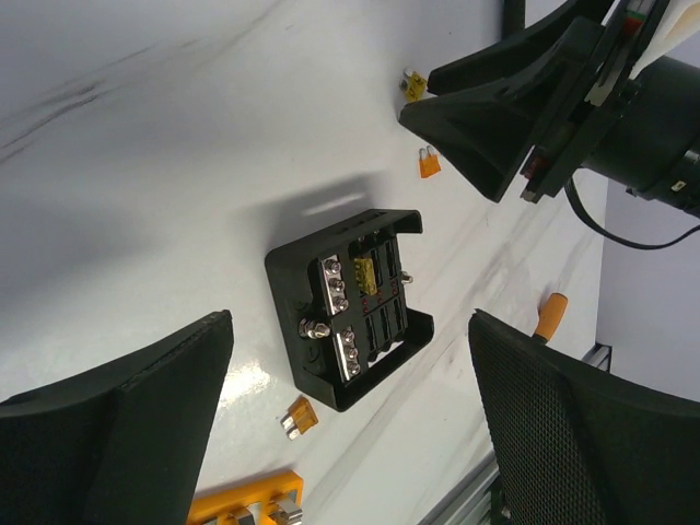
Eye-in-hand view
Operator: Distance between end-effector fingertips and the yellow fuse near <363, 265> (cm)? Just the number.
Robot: 7
